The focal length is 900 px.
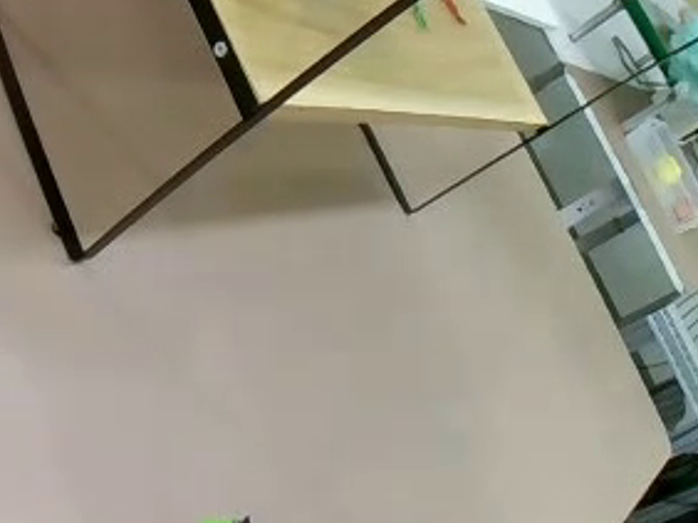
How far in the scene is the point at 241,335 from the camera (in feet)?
1.935

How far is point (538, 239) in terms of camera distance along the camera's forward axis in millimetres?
1091

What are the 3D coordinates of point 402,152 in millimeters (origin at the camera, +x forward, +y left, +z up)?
(912, -54, 112)

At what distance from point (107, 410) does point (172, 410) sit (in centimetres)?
4.8

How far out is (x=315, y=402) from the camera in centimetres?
61.8

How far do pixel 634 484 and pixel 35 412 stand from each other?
74.2 cm

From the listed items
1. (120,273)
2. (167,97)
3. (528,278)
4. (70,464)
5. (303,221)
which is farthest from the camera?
(528,278)

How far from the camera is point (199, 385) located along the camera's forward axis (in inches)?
21.18

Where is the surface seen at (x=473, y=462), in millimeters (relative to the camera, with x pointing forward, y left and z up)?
(738, -105, -169)

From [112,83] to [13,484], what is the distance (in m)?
0.306

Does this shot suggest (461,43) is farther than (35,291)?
Yes

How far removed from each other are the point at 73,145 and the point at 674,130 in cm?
236.6

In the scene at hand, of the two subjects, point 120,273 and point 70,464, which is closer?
point 70,464

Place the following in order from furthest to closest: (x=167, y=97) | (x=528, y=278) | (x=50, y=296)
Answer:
(x=528, y=278) → (x=167, y=97) → (x=50, y=296)

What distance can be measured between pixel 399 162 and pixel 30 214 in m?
0.468

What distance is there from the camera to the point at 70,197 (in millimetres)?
528

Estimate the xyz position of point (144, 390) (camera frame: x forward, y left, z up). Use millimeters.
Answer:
(502, 118, -73)

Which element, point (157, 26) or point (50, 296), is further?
point (157, 26)

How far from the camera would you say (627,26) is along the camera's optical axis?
2.322m

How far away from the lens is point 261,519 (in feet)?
1.726

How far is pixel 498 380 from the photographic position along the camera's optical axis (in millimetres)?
837

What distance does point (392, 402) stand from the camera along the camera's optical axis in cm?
68.8

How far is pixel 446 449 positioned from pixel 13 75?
0.436 meters
